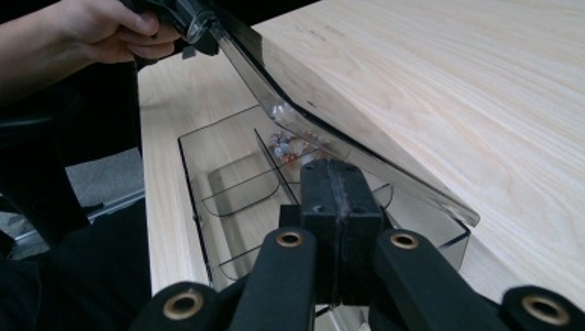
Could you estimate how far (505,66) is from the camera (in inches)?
12.49

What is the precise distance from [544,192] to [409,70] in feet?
0.609

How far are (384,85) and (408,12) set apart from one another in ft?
0.627

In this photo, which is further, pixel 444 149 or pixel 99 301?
pixel 99 301

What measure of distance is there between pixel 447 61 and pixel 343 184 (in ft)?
1.043

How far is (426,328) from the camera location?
49mm

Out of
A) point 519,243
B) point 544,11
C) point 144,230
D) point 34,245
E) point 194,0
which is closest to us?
point 519,243

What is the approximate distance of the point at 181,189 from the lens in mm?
287

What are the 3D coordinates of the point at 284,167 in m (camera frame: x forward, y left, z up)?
(0.276, 0.007, -0.002)

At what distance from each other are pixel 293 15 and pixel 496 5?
29.3 centimetres

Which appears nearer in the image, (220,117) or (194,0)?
(194,0)

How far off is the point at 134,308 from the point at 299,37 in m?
0.392

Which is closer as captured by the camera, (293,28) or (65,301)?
(65,301)

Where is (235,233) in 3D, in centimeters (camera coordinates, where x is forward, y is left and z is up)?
(23.9, 4.1, -4.9)

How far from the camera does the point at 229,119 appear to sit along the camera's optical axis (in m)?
0.266

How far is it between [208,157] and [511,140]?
240 mm

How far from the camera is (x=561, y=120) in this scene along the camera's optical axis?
0.250 meters

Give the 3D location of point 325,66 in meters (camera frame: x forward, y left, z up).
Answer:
(0.392, -0.039, 0.119)

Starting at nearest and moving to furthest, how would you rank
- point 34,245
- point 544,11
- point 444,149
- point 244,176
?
point 444,149 → point 244,176 → point 544,11 → point 34,245

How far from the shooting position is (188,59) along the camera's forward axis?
497mm

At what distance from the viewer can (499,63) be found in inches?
12.73

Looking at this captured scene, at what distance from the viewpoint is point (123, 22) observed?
266 millimetres

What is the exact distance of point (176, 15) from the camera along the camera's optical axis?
233 mm
